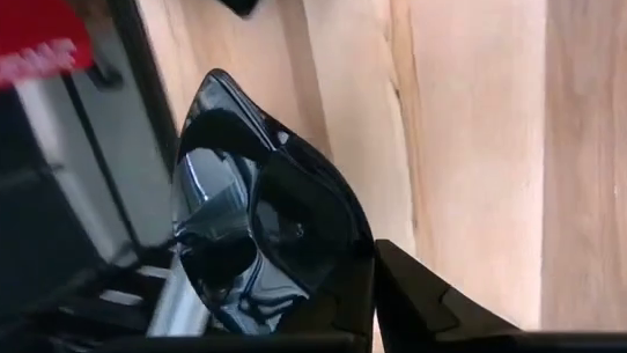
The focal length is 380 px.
Input: How far off is the wavy-rimmed plate seen at column 253, row 212 from whoever took this picture?
A: 0.12m B: 0.22m
Output: A
Input: How far off is point column 594, row 118 from whoever took this picture?
A: 0.18m B: 0.08m C: 0.05m D: 0.12m
Output: D
Input: How far off is point column 112, row 67 from whoever took this picture?
A: 0.22m B: 0.35m
Output: A
Input: How far off is point column 462, row 16 from whoever took this picture?
A: 0.13m B: 0.03m C: 0.02m D: 0.07m
Output: A
Input: How far off is point column 396, row 76 from whoever took this picture?
A: 0.10m B: 0.21m C: 0.29m D: 0.15m
Output: D
Input: How far off is point column 470, row 7 from whoever took this picture?
A: 0.13m B: 0.23m C: 0.04m D: 0.07m
Output: A
Input: Say how far the wavy-rimmed plate seen at column 253, row 212 is from point column 112, row 67.
A: 0.32m B: 0.16m C: 0.45m D: 0.23m
Output: B
Input: I'm checking: point column 518, row 273 further than 0.3m from the camera?
A: Yes B: No
Output: B
